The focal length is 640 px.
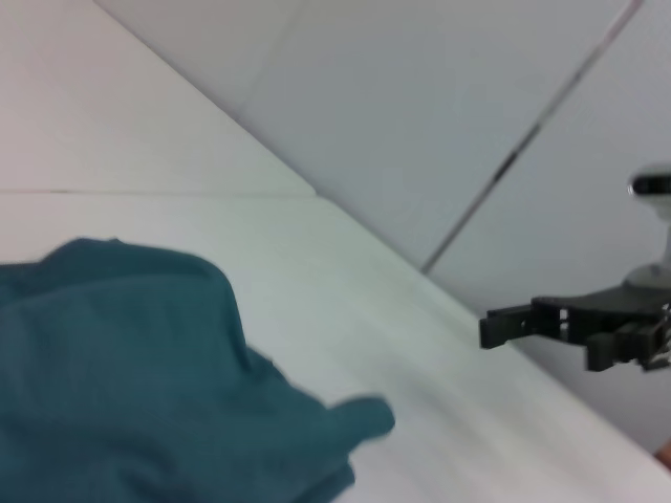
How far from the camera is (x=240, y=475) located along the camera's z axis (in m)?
0.287

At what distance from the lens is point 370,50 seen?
91.0 centimetres

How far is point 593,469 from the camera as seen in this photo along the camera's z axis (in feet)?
2.146

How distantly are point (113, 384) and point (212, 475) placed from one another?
0.197 ft

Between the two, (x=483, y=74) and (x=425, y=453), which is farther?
(x=483, y=74)

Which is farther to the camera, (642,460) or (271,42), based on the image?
(271,42)

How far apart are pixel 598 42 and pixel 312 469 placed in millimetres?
670

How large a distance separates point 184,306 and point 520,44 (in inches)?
25.06

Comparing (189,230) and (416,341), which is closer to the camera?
(189,230)

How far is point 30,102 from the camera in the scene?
24.65 inches

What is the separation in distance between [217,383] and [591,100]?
24.99 inches

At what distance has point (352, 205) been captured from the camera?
94.4 cm

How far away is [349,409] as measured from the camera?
0.351 metres

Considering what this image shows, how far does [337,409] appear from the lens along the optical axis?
348 mm

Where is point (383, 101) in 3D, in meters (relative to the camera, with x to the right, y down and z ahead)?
(0.077, -0.221, 0.911)

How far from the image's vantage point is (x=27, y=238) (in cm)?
43.9

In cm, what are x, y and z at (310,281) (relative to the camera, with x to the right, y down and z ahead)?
(-1.8, 2.6, 65.2)
